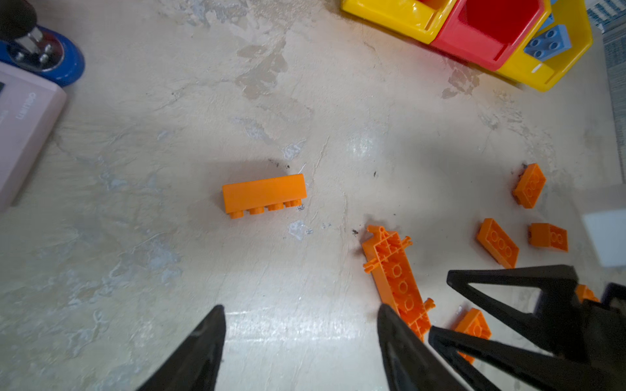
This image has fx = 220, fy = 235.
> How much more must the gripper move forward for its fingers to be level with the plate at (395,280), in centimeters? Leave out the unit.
8.8
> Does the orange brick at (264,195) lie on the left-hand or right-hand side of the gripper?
left
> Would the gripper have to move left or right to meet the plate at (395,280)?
right
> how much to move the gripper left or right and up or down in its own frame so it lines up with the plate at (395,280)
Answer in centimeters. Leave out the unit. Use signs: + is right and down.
9.0, 8.0
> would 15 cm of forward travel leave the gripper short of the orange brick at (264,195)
no
